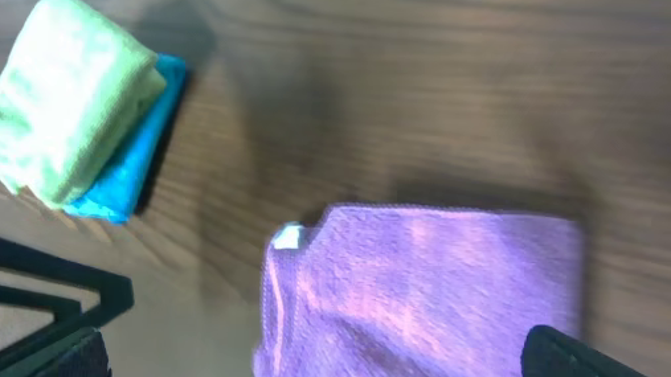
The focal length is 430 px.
In this photo, of point column 482, row 80 and point column 273, row 121, the one closer to the camera is point column 482, row 80.
The scene depth at point column 494, row 57 is 25.3 centimeters.
Seen from the camera, point column 405, row 123 lies at a depth of 26.8 centimeters.
